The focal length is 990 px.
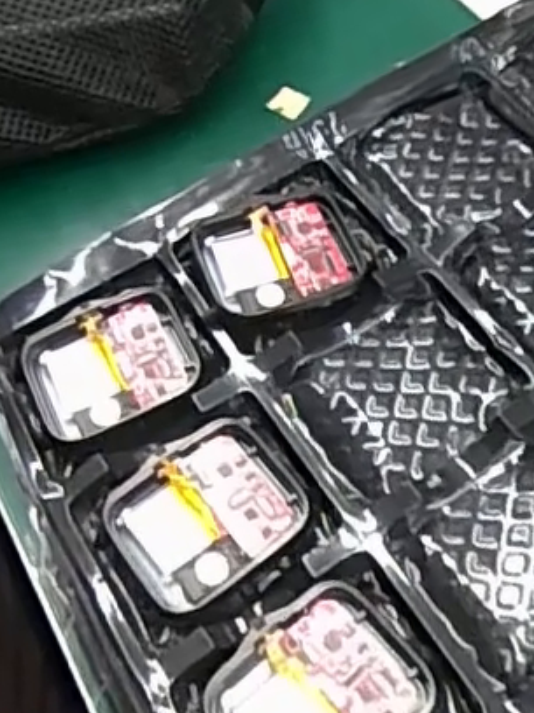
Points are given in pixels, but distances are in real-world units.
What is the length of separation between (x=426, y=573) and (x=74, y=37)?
0.279 meters

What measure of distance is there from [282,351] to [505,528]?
6.9cm

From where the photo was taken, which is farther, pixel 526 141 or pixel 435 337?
pixel 526 141

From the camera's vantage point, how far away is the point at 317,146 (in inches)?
11.29

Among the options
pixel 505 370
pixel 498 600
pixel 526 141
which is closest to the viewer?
pixel 498 600

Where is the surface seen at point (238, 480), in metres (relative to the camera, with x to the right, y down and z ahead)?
(-0.007, 0.030, 0.243)

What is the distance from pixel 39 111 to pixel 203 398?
8.76 inches

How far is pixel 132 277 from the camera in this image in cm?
27.3

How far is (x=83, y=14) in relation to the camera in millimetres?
403

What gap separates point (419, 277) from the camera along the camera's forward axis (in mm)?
264

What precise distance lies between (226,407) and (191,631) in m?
0.055

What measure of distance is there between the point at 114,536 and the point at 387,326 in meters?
0.089

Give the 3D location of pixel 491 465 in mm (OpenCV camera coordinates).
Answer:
(54, 25, 240)

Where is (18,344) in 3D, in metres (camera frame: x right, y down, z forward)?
(-0.067, -0.004, 0.267)

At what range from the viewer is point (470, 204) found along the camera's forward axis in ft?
0.915

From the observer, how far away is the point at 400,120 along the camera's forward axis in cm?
29.1

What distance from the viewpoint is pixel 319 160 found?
0.938ft

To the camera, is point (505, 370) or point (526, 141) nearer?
point (505, 370)

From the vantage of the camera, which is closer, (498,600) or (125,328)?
(498,600)

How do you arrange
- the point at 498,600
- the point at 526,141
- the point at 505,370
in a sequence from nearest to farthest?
the point at 498,600 → the point at 505,370 → the point at 526,141

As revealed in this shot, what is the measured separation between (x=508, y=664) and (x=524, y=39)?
0.186 meters

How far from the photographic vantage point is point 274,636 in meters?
0.225

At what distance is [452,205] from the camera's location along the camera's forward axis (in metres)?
0.280
